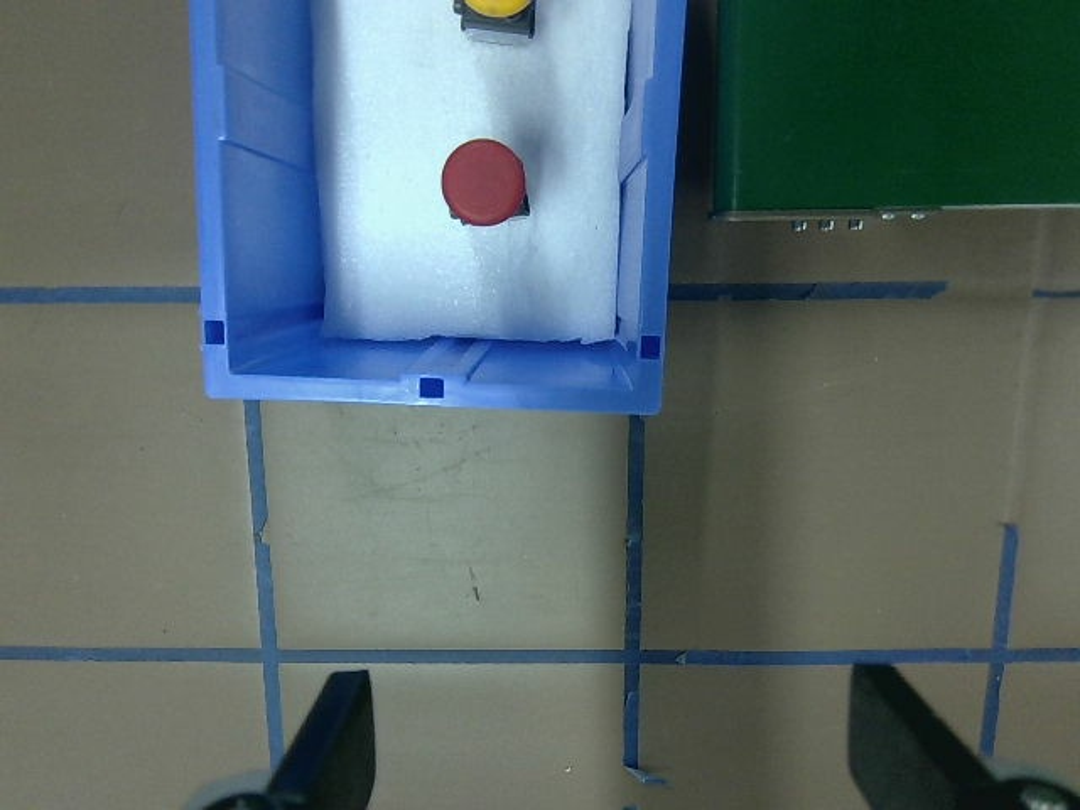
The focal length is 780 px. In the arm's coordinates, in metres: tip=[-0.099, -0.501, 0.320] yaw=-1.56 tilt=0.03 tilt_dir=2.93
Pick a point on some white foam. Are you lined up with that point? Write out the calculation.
White foam: pixel (407, 88)
Spot straight below the gripper: (572, 424)
Gap right in the image ≈ -0.085 m
Gap up in the image ≈ 0.190 m
Image right, in the arm's axes = (cos(yaw), sin(yaw)) = (cos(-1.56), sin(-1.56)) = (0.011, -1.000)
Image up, in the arm's axes = (-sin(yaw), cos(yaw)) = (1.000, 0.011)
Move = gap right × image right + gap up × image up = -0.085 × (0.011, -1.000) + 0.190 × (1.000, 0.011) = (0.189, 0.087) m
New position = tip + move = (-0.099, -0.501) + (0.189, 0.087) = (0.090, -0.414) m
Length of the move = √(0.189² + 0.087²) = 0.208 m
Lined up (within 0.02 m)? 0.208 ≥ 0.02, so no
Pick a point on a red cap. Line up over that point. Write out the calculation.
Red cap: pixel (481, 172)
Spot straight below the gripper: (572, 424)
Gap right in the image ≈ -0.040 m
Gap up in the image ≈ 0.134 m
Image right, in the arm's axes = (cos(yaw), sin(yaw)) = (cos(-1.56), sin(-1.56)) = (0.011, -1.000)
Image up, in the arm's axes = (-sin(yaw), cos(yaw)) = (1.000, 0.011)
Move = gap right × image right + gap up × image up = -0.040 × (0.011, -1.000) + 0.134 × (1.000, 0.011) = (0.134, 0.041) m
New position = tip + move = (-0.099, -0.501) + (0.134, 0.041) = (0.035, -0.460) m
Length of the move = √(0.134² + 0.041²) = 0.140 m
Already lined up (within 0.02 m)? 0.140 ≥ 0.02, so no
